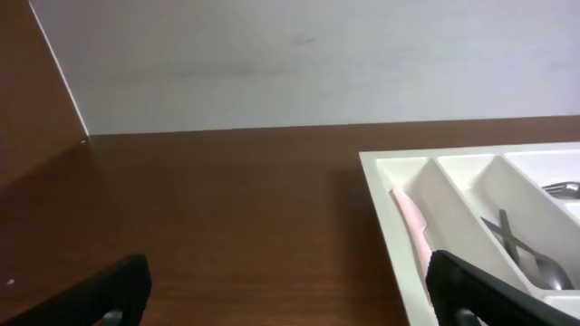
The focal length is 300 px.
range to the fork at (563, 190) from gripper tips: 44.5 cm
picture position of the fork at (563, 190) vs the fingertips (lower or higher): higher
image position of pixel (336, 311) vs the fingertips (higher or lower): lower
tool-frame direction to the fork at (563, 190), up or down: down
